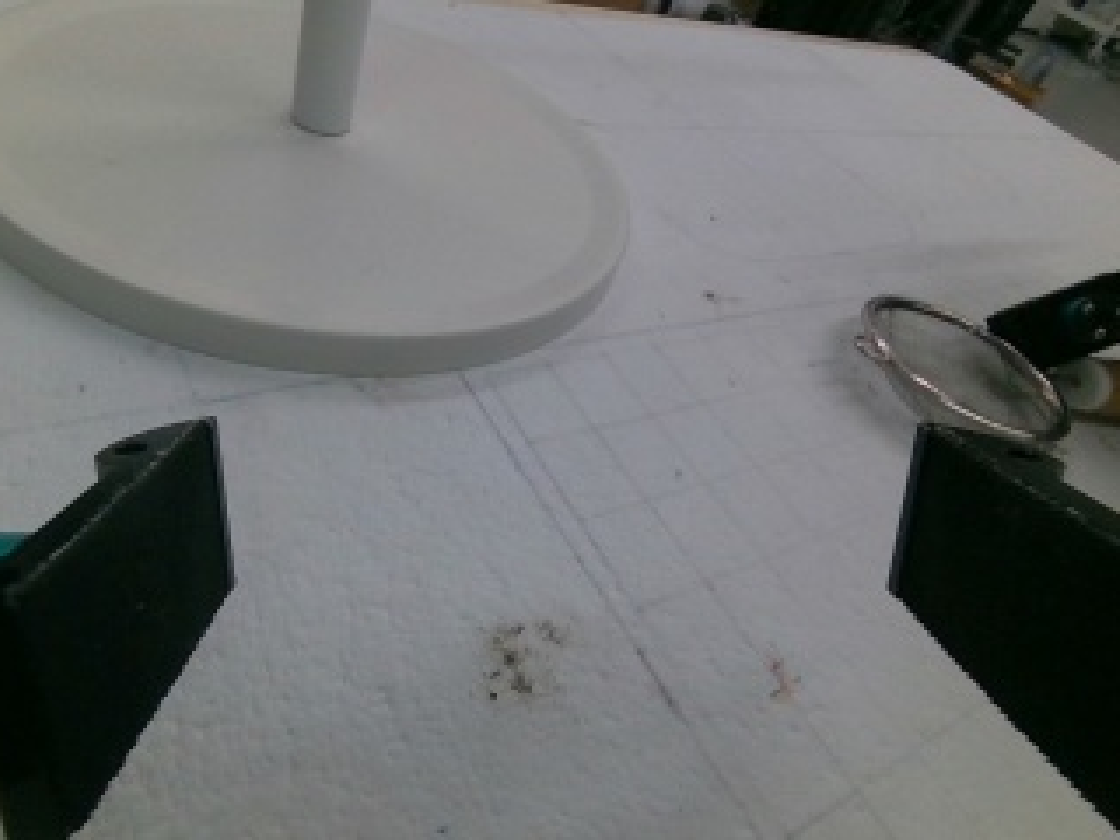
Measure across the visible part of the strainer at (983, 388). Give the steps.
Real span ≈ 7.3 cm
Endpoints: (859, 334), (1061, 423)
Span in the image = sqrt((1061 - 859)^2 + (423 - 334)^2) = 221 px
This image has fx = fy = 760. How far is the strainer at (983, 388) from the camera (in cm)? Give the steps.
Distance from the camera = focal length * real span / span in the image = 760 * 7.3 / 221 = 25.1 cm
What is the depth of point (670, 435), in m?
0.202
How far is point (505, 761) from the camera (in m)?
0.130
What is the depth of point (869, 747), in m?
0.151
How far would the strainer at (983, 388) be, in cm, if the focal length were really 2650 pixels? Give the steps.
Distance from the camera = focal length * real span / span in the image = 2650 * 7.3 / 221 = 87.5 cm
